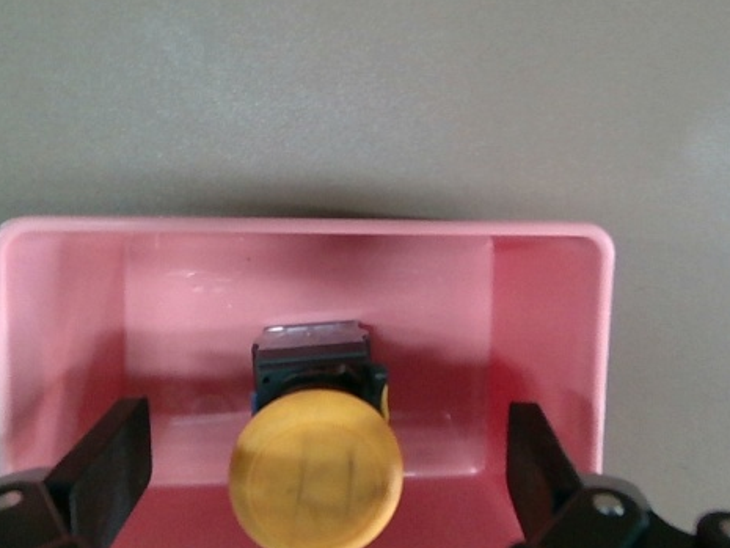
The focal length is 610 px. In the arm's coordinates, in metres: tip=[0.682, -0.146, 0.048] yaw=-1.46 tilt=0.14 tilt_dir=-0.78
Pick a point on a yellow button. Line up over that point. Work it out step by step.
Yellow button: at (316, 460)
Where the gripper would land: (334, 416)
Gap right in the image: about -0.006 m
Gap up in the image: about 0.003 m
Image right, in the arm's axes = (cos(yaw), sin(yaw)) = (cos(-1.46), sin(-1.46)) = (0.111, -0.994)
Image up, in the arm's axes = (-sin(yaw), cos(yaw)) = (0.994, 0.111)
Move = gap right * image right + gap up * image up = -0.006 * (0.111, -0.994) + 0.003 * (0.994, 0.111) = (0.002, 0.006) m
Goal = tip + move = (0.682, -0.146) + (0.002, 0.006) = (0.684, -0.140) m
Length of the move = sqrt(0.002^2 + 0.006^2) = 0.006 m
Lined up to begin with (within 0.02 m)? 0.006 < 0.02, so yes
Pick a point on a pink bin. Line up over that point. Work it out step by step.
Pink bin: at (484, 314)
Where the gripper would land: (334, 416)
Gap right in the image: about 0.056 m
Gap up in the image: about 0.015 m
Image right, in the arm's axes = (cos(yaw), sin(yaw)) = (cos(-1.46), sin(-1.46)) = (0.111, -0.994)
Image up, in the arm's axes = (-sin(yaw), cos(yaw)) = (0.994, 0.111)
Move = gap right * image right + gap up * image up = 0.056 * (0.111, -0.994) + 0.015 * (0.994, 0.111) = (0.021, -0.054) m
Goal = tip + move = (0.682, -0.146) + (0.021, -0.054) = (0.703, -0.200) m
Length of the move = sqrt(0.021^2 + (-0.054)^2) = 0.058 m
Lined up to begin with (within 0.02 m)? 0.058 >= 0.02, so no
